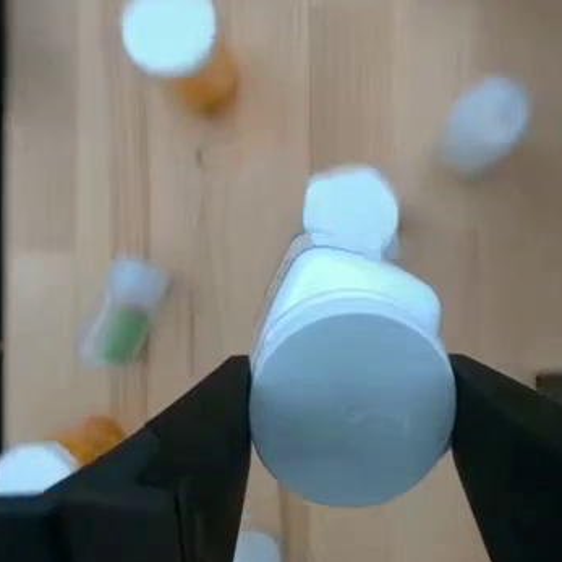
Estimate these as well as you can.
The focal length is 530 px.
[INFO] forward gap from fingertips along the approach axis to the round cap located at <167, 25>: 17.3 cm
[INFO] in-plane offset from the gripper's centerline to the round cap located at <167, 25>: left: 7.3 cm / up: 8.6 cm
